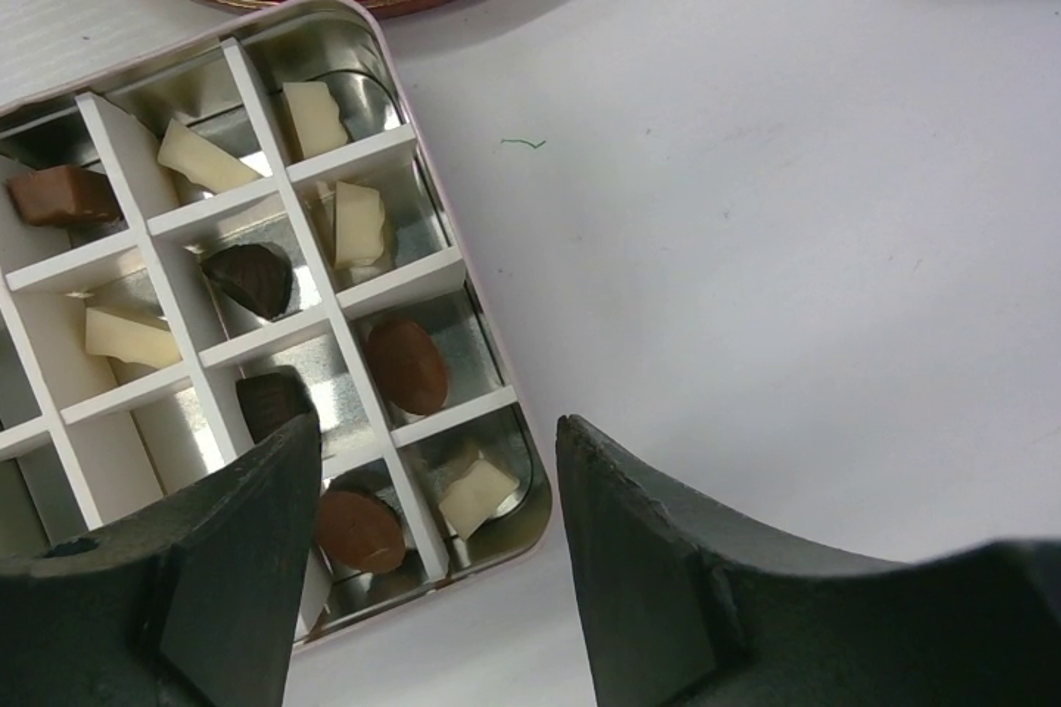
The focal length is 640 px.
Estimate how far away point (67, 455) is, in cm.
18.6
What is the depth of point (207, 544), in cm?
7.8
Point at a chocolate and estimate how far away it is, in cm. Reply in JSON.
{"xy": [62, 195], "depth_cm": 20.0}
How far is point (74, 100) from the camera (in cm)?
19.1
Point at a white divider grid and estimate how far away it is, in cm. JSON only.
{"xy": [40, 268], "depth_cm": 18.9}
